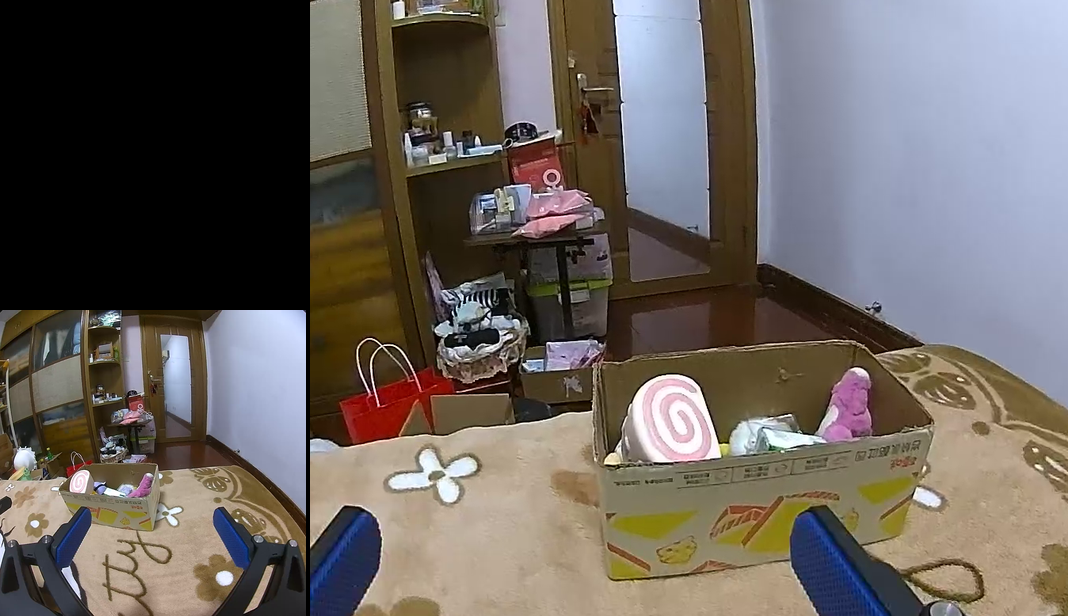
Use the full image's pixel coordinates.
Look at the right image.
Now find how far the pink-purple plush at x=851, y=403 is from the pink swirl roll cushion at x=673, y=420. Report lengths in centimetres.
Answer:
16.9
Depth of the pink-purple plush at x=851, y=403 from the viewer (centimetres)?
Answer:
39.1
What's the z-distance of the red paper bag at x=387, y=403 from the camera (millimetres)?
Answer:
780
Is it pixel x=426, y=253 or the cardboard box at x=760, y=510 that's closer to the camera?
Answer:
cardboard box at x=760, y=510
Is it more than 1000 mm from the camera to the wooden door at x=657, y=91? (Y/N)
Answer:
Y
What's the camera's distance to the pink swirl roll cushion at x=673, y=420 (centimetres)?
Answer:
31.0
